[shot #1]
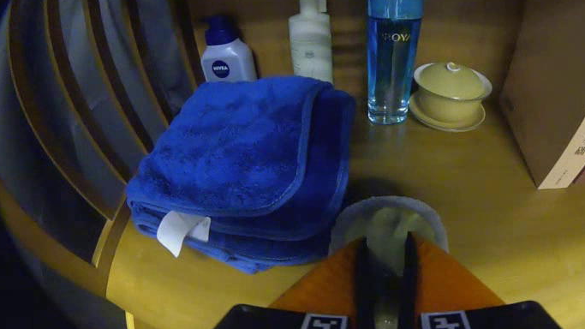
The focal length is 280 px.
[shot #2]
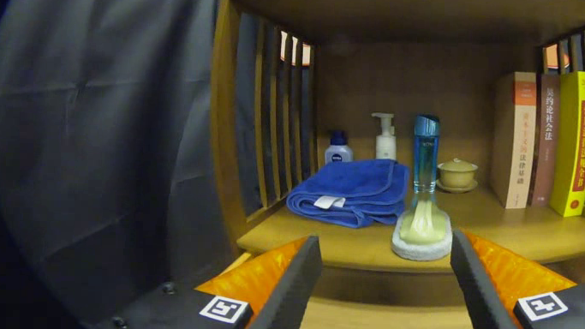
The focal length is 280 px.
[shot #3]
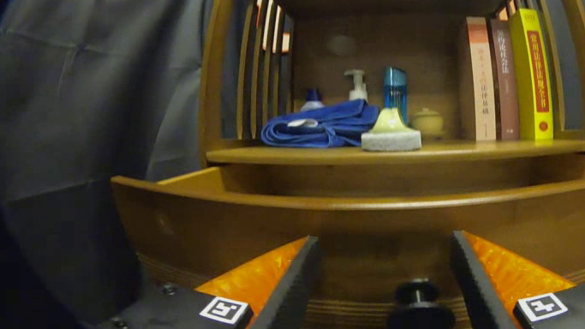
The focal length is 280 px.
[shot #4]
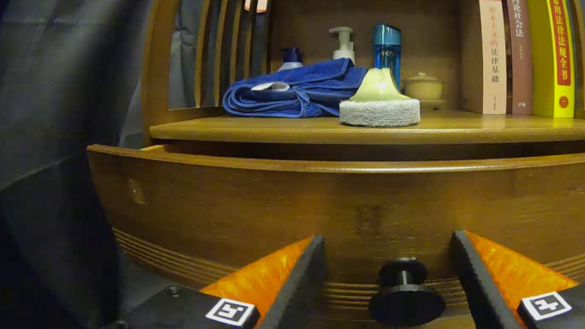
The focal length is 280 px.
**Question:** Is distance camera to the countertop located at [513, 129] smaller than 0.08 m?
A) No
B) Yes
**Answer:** A

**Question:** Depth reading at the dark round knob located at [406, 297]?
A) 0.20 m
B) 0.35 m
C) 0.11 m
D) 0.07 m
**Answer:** C

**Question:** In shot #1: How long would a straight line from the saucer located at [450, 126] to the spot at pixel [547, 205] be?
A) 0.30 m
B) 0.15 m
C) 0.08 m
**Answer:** B

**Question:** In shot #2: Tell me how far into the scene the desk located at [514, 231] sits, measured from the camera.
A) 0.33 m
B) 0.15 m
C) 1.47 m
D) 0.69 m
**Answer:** A

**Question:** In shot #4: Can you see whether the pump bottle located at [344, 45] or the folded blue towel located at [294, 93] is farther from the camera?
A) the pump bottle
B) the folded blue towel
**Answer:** A

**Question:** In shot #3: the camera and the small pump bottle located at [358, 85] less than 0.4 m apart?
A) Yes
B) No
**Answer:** B

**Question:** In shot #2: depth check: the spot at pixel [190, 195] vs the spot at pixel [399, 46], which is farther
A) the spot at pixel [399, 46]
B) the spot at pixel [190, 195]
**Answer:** B

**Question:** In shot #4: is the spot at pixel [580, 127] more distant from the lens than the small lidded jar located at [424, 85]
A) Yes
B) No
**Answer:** B

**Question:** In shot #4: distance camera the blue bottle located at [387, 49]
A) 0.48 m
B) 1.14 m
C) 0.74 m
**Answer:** A

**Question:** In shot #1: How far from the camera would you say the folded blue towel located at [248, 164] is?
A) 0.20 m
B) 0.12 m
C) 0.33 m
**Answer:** A

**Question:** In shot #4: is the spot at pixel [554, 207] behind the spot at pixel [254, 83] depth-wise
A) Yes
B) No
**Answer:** B

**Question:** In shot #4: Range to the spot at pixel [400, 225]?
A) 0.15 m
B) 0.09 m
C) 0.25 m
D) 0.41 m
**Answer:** A

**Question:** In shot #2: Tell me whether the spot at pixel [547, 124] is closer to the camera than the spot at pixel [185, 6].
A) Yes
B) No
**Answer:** A

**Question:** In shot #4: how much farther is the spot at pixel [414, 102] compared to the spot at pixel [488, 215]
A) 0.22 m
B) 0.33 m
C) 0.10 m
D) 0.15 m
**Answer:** C

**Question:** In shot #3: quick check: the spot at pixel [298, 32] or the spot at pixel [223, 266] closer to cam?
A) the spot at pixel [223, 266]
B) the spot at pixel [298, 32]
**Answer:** A

